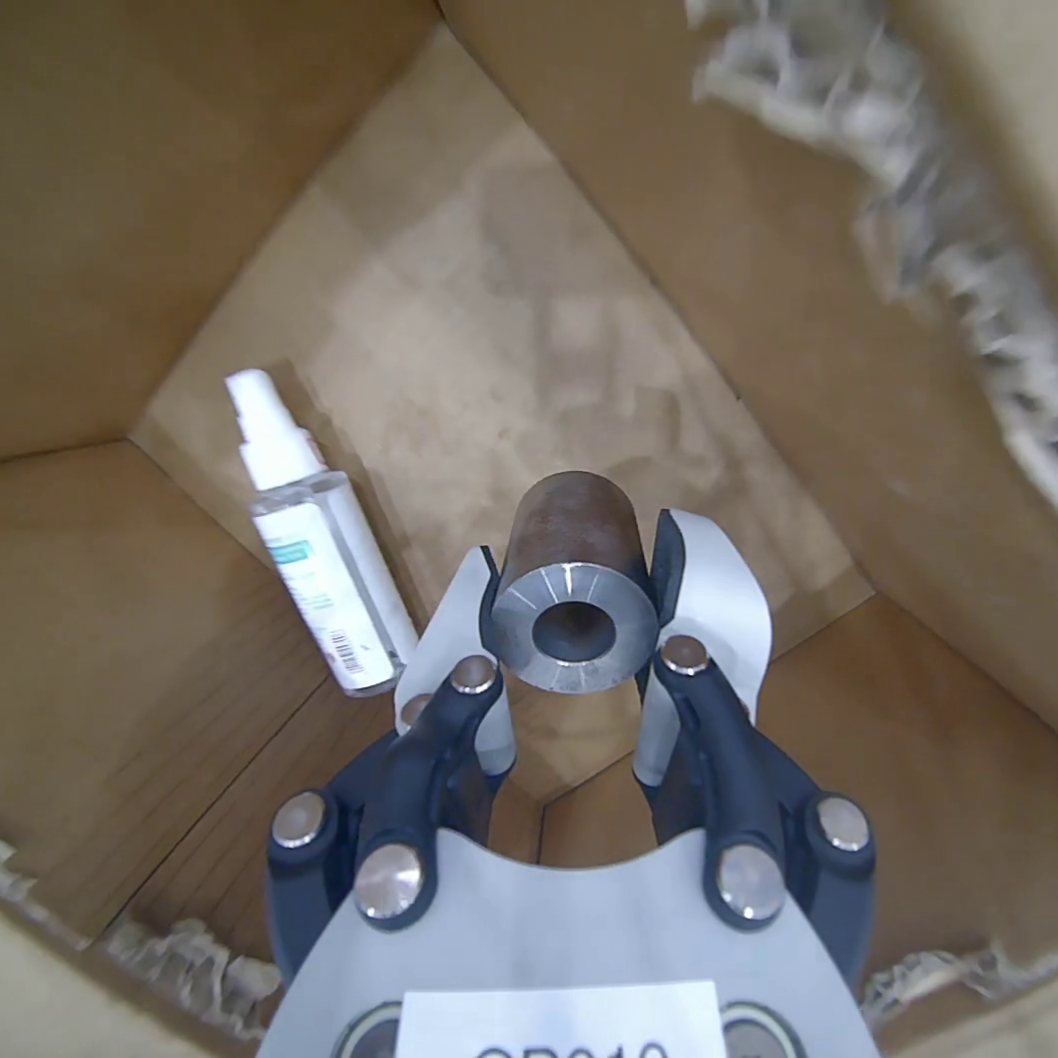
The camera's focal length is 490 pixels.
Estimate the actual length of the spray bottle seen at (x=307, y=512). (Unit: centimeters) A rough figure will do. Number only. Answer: 14
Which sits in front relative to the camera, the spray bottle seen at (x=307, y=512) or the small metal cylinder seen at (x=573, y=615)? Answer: small metal cylinder
